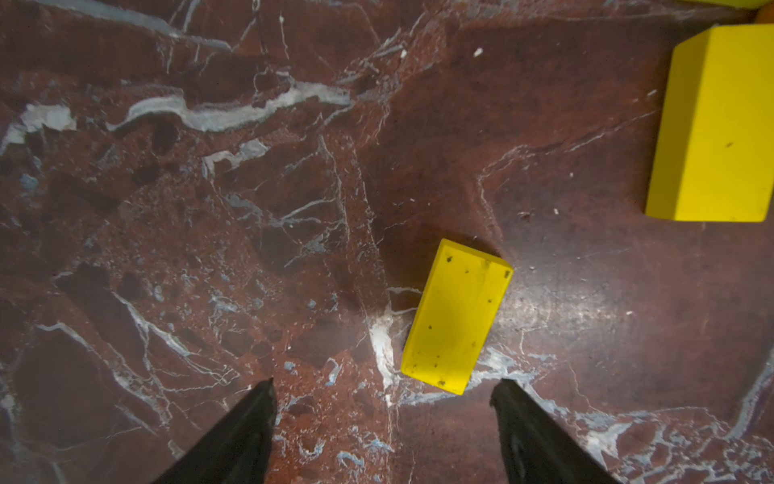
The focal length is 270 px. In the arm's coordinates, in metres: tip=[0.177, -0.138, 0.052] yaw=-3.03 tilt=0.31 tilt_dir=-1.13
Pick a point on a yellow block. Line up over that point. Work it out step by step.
Yellow block: at (469, 279)
Going straight down, the gripper lands at: (394, 330)
Offset right in the image: about 0.032 m
Offset up in the image: about 0.032 m
Image right, in the arm's axes = (cos(yaw), sin(yaw)) = (cos(-3.03), sin(-3.03)) = (-0.994, -0.111)
Image up, in the arm's axes = (-sin(yaw), cos(yaw)) = (0.111, -0.994)
Move = offset right * image right + offset up * image up = 0.032 * (-0.994, -0.111) + 0.032 * (0.111, -0.994) = (-0.028, -0.035) m
New position = tip + move = (0.177, -0.138) + (-0.028, -0.035) = (0.149, -0.173) m
Distance to move = sqrt((-0.028)^2 + (-0.035)^2) = 0.045 m
Lined up already (within 0.02 m)? 0.045 >= 0.02, so no
